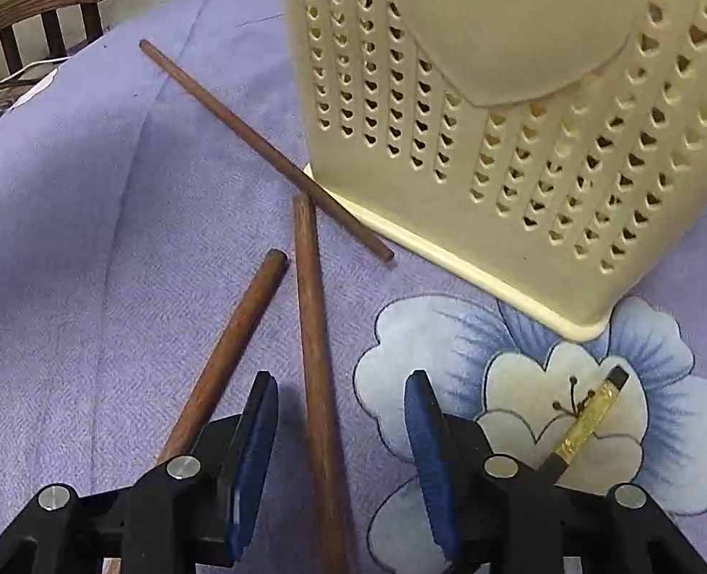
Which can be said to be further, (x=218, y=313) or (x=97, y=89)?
(x=97, y=89)

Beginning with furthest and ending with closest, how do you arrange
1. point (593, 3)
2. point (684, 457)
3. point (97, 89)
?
point (97, 89) → point (684, 457) → point (593, 3)

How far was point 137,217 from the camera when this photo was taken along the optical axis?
16.9cm

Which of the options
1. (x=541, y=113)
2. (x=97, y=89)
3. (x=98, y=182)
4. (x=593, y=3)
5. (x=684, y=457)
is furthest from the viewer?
(x=97, y=89)

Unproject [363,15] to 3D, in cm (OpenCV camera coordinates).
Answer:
(0.3, -6.9, 9.8)

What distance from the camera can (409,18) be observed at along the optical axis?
0.091 meters

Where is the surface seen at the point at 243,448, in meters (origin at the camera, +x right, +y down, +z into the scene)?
(-0.021, 0.032, 0.081)

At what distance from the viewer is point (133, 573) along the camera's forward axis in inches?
1.89

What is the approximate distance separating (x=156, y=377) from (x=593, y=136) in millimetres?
144

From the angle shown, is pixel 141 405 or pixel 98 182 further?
pixel 98 182

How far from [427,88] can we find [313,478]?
113mm

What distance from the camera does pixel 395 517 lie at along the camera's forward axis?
0.372 ft

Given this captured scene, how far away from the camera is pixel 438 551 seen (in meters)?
0.108

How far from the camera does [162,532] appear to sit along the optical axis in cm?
5.7

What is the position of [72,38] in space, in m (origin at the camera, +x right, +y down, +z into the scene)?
(-0.560, -0.493, 0.654)

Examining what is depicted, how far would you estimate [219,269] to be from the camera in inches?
6.18

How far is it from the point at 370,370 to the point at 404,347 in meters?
0.014

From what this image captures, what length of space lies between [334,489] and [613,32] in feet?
0.427

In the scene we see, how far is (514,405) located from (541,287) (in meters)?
0.039

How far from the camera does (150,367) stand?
136 mm

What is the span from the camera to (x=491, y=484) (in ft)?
0.239

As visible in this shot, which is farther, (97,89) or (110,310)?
(97,89)

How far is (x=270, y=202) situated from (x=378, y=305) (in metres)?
0.062
